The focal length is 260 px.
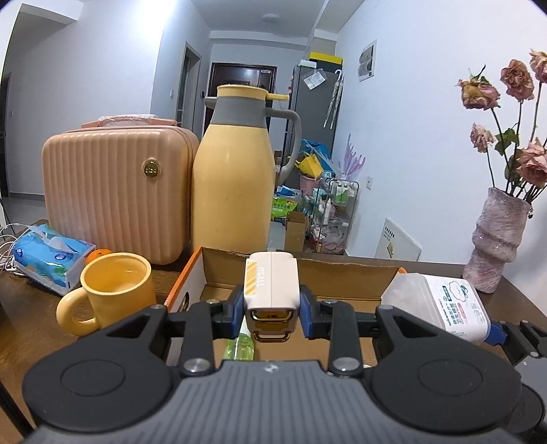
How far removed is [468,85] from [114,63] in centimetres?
303.0

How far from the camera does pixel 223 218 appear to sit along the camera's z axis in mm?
386

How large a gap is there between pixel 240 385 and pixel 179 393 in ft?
0.047

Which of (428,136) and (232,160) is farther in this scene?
(428,136)

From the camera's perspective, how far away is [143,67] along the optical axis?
1.985 meters

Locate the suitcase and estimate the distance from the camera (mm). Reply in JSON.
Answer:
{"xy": [113, 191], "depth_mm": 350}

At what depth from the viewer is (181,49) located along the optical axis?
2.524 meters

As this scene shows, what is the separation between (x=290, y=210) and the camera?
261.8 cm

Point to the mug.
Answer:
(113,290)

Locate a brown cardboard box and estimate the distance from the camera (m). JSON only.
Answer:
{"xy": [342, 273], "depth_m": 0.389}

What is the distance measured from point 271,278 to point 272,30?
4589 millimetres

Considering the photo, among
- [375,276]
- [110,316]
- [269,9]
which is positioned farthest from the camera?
[269,9]

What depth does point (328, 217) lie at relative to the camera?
6.770ft

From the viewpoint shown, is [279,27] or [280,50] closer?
[279,27]

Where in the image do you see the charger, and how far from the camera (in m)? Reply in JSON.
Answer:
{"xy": [272, 283], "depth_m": 0.139}

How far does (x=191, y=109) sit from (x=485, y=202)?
4.021 metres

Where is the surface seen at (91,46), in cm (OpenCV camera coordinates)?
(-207.3, -208.1, 178.9)

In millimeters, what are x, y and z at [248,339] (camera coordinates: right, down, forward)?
(-28, 128, 273)

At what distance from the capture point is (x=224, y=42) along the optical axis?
143.01 inches

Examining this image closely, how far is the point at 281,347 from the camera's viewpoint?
0.986ft

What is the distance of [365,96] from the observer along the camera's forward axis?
186.7cm
